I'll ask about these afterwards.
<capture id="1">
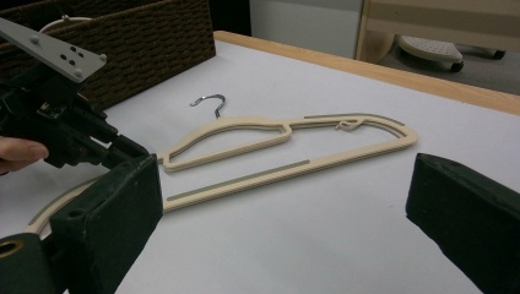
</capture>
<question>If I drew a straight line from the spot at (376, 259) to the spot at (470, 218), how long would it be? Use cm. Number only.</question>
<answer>15.9</answer>
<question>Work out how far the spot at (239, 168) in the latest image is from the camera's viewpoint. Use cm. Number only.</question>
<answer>29.8</answer>
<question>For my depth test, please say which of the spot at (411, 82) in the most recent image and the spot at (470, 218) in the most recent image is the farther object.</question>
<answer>spot at (411, 82) in the most recent image</answer>
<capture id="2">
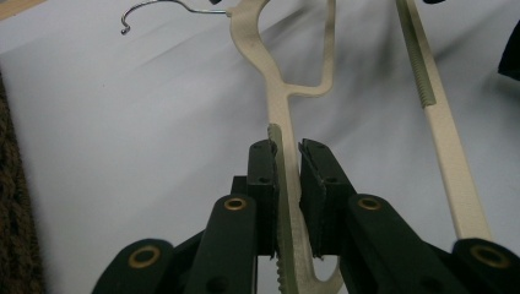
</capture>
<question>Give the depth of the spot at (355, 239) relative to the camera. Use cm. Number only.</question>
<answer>6.7</answer>
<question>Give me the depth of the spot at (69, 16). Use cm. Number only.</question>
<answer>28.3</answer>
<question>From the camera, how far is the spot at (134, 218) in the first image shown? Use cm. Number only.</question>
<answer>7.3</answer>
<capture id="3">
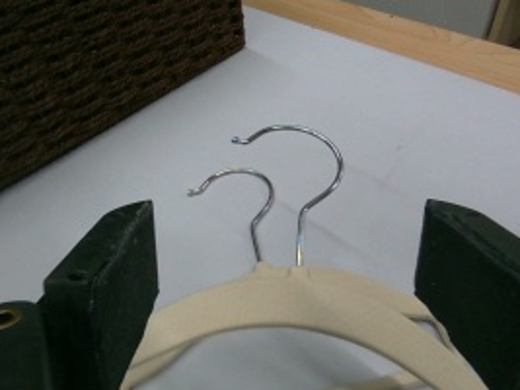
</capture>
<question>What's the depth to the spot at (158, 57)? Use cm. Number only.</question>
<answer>31.9</answer>
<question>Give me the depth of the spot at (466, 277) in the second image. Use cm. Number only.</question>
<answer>5.6</answer>
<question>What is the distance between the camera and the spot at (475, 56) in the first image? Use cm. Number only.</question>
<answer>168.9</answer>
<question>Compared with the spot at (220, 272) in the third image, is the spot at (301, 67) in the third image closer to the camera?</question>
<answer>no</answer>
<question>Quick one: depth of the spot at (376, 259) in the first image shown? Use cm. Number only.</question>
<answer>20.8</answer>
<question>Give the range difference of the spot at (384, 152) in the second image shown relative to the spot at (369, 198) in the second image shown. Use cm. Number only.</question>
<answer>9.3</answer>
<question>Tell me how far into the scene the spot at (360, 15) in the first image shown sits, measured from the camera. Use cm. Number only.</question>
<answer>134.0</answer>
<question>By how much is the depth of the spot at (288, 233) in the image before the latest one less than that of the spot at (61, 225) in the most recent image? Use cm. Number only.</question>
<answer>17.1</answer>
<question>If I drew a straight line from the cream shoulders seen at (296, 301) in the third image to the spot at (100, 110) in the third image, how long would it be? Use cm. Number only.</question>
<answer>20.3</answer>
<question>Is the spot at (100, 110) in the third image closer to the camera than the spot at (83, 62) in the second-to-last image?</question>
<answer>no</answer>
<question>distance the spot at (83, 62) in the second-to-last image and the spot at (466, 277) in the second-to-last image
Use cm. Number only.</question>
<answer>29.9</answer>
